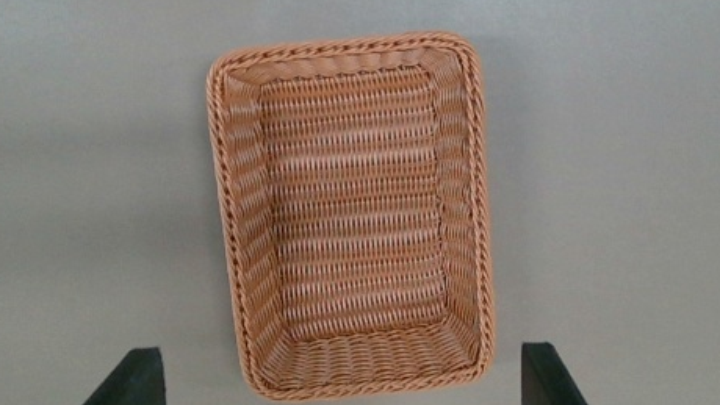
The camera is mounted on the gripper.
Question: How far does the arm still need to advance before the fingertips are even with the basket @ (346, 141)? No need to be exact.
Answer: 44 cm

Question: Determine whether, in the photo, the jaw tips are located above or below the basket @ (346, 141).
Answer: below

